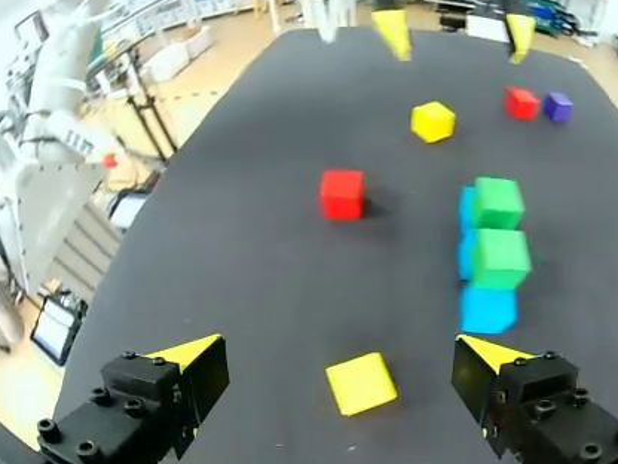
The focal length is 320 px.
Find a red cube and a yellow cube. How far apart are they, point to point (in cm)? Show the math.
Red cube: pixel (343, 185), depth ≈ 25.5 cm
Yellow cube: pixel (360, 381), depth ≈ 16.3 cm
Gap across the image ≈ 12.3 cm
Depth gap = 25.5 − 16.3 = 9.2 cm
Distance = √(gap across the image² + depth gap²) = √(12.3² + 9.2²) = 15.4 cm
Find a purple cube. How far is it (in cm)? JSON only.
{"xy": [557, 106], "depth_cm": 33.3}
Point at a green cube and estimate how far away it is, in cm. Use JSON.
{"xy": [498, 195], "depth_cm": 20.3}
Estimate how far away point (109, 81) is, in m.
2.335
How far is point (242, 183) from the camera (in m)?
0.308
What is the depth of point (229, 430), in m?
0.172
